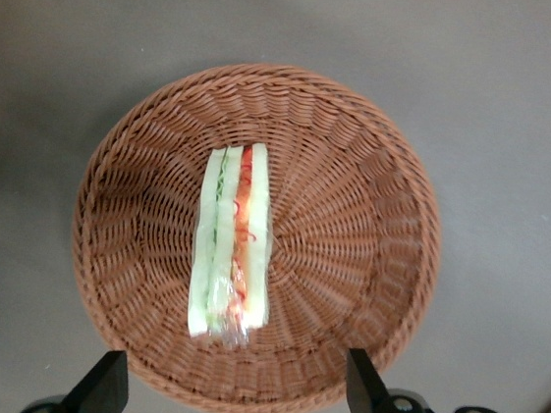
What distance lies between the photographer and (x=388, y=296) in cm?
33.1

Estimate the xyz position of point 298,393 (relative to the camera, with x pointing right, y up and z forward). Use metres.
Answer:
(0.020, -0.164, 0.331)

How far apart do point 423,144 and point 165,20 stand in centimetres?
25.1

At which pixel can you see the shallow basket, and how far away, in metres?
(366, 210), 0.338 metres

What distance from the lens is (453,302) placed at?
1.206ft

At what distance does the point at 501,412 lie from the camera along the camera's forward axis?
388mm

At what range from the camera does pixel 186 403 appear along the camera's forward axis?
32.5 cm

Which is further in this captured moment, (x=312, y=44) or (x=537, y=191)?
(x=537, y=191)

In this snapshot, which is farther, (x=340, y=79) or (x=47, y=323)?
(x=47, y=323)

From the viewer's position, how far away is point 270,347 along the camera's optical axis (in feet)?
1.18

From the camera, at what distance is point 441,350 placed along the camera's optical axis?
1.235 feet

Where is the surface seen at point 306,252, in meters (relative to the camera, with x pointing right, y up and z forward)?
(0.028, -0.041, 0.342)

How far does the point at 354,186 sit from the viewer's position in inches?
13.13

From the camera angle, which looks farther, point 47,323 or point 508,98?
point 47,323

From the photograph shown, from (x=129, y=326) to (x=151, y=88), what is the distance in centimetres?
20.5

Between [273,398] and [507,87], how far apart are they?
34.6 cm

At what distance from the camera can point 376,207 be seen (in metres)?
0.34

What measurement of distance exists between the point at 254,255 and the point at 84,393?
0.500 ft
